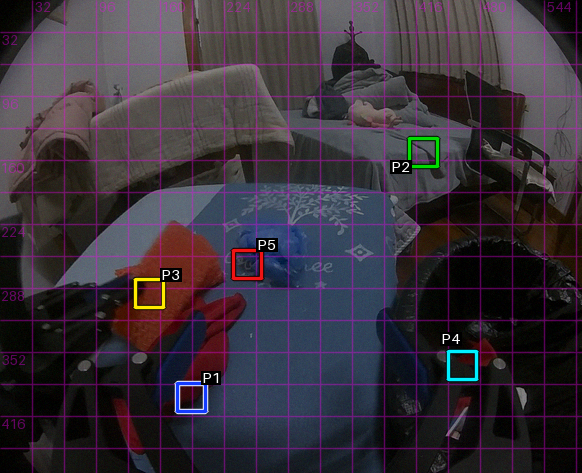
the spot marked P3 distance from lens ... 7.0 inches
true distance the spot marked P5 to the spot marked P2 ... 36.5 inches
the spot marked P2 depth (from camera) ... 30.8 inches
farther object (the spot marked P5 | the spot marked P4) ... The spot marked P5
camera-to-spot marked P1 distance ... 5.0 inches
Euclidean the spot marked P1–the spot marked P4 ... 6.7 inches
